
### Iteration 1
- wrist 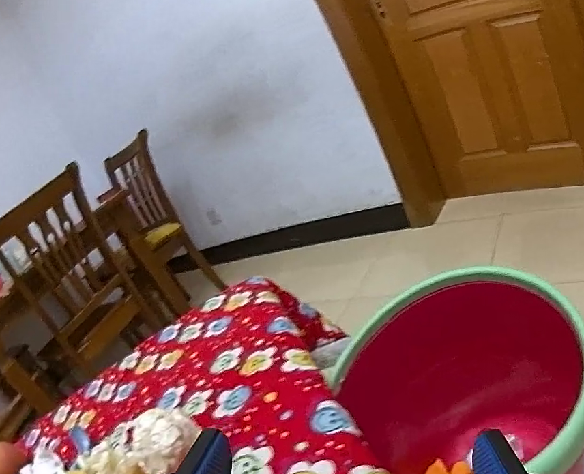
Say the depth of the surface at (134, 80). 214 cm, roughly.
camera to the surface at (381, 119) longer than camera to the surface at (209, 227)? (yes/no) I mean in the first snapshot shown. No.

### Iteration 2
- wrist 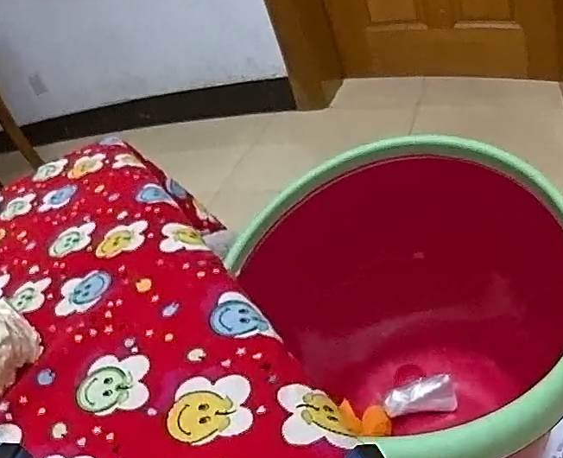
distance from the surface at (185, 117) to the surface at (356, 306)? 165 cm or so.
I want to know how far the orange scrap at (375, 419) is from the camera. 47 cm or so.
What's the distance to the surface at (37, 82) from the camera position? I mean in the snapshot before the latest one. The camera is 251 cm from the surface at (37, 82).
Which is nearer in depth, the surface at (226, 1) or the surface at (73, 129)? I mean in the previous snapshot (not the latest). It looks like the surface at (226, 1) is nearer.
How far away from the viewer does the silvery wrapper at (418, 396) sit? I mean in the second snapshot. I'd say 47 cm.
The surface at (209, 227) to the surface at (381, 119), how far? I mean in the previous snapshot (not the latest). That's roughly 128 cm.
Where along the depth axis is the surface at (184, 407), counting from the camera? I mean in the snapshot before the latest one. Maybe 38 cm.
